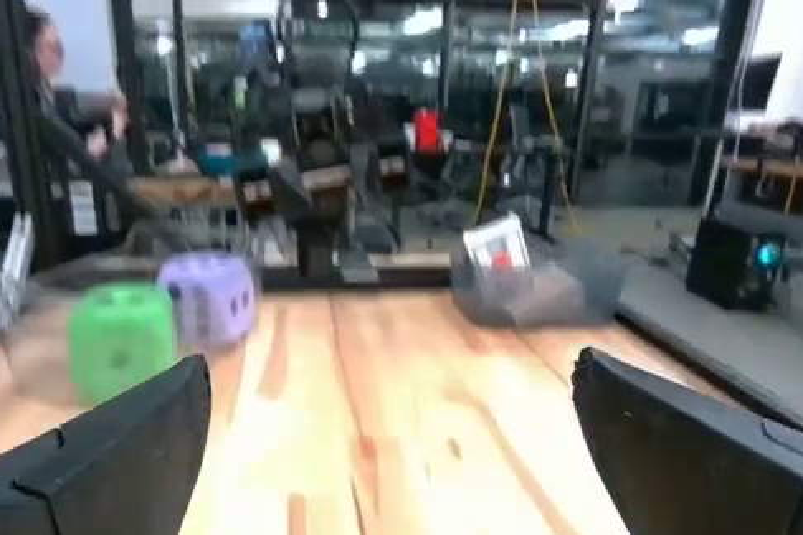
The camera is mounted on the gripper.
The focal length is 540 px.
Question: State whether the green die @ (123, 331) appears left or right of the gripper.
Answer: left

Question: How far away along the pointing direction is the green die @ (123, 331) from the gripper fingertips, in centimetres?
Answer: 30.6

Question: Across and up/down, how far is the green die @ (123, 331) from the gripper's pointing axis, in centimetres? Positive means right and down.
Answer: (-20.1, 12.8)

